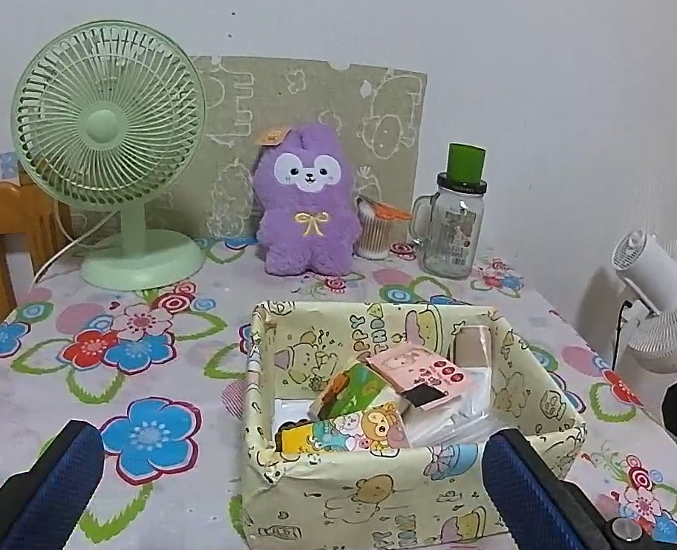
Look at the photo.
**Question:** does pixel (x=13, y=398) exceed 10 centimetres in distance from the camera
Reply YES or NO.
**Answer:** YES

**Question:** I'm checking: the box at pixel (x=361, y=508) further than 40 centimetres from the camera? Reply YES or NO.
**Answer:** NO

**Question:** Roughly how far is the box at pixel (x=361, y=508) from the purple plush at pixel (x=305, y=201) in the actual scene?
**Answer:** 43.3 centimetres

**Question:** Please tell me the depth of the purple plush at pixel (x=305, y=201) as seen from the camera.
**Answer:** 58.4 centimetres

